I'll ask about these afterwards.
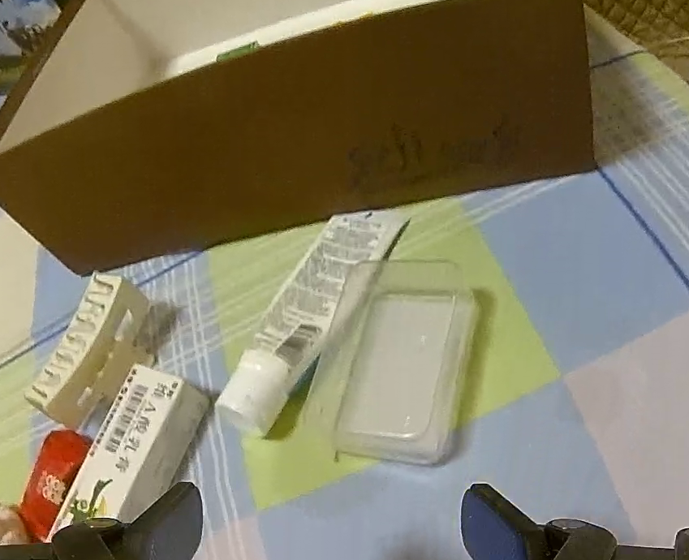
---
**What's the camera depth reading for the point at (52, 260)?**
Its depth is about 433 millimetres.

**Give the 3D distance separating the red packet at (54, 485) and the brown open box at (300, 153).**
Best guess: 223 millimetres.

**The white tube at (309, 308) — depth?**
Looks like 307 millimetres.

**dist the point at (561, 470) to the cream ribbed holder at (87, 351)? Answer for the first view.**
245 millimetres or so.

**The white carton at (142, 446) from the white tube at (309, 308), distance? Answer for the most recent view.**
Close to 109 millimetres.

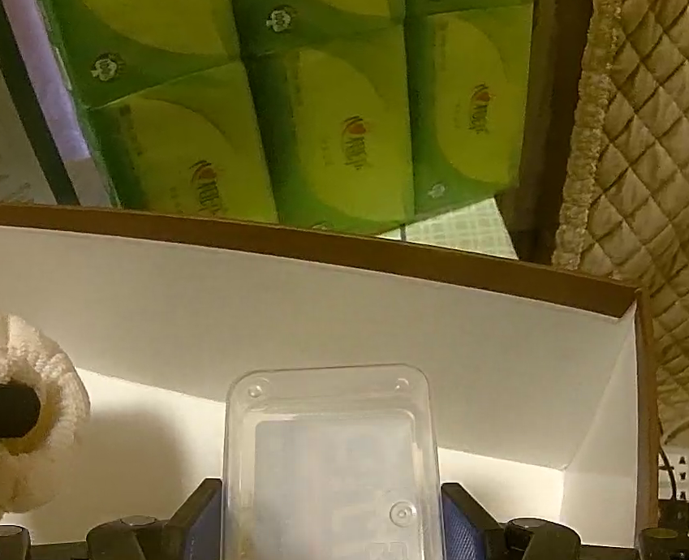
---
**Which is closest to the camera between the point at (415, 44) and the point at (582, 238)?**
The closer one is the point at (415, 44).

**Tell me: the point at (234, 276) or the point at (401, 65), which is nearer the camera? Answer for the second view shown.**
The point at (234, 276) is closest.

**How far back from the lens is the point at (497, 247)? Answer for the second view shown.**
Depth: 373 millimetres.

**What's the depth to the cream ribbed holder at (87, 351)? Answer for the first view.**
307 millimetres from the camera.

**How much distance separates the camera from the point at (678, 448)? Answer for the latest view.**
The point at (678, 448) sits about 564 millimetres away.

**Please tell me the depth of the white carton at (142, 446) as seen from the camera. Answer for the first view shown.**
The depth is 274 millimetres.

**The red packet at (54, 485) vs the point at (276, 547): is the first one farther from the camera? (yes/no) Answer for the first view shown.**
yes

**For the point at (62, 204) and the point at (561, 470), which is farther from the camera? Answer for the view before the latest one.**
The point at (62, 204), I'd say.

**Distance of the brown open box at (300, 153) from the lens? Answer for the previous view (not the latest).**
About 312 millimetres from the camera.

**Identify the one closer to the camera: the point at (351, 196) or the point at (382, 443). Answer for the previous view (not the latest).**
The point at (382, 443), I think.

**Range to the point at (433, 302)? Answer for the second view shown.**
198 millimetres from the camera.

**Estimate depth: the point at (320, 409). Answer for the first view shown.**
It's about 279 millimetres away.

